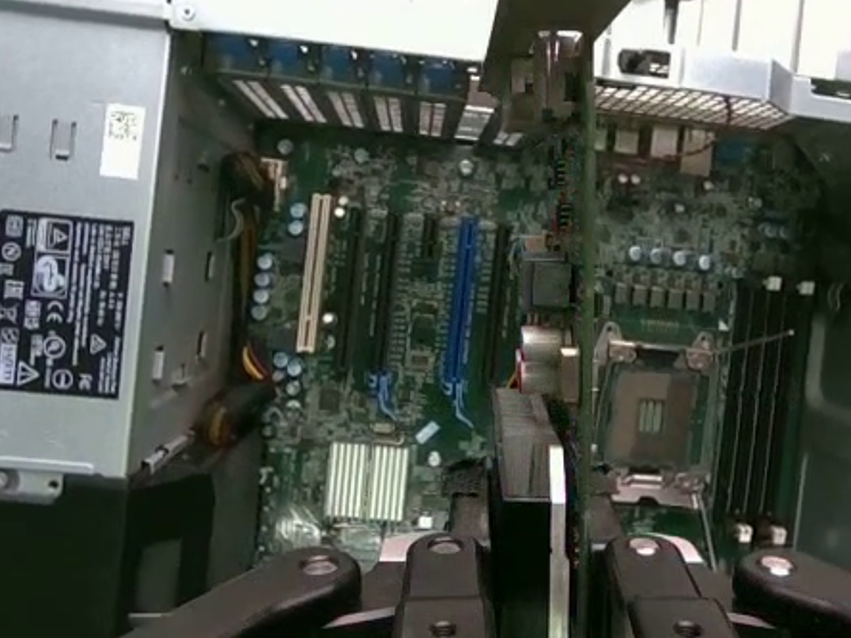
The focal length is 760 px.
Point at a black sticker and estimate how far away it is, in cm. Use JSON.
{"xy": [50, 338], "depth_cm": 26.6}
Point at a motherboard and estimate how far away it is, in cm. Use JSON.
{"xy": [386, 309], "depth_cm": 41.7}
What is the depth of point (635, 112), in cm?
39.1
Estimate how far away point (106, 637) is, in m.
0.268
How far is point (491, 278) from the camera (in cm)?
42.1
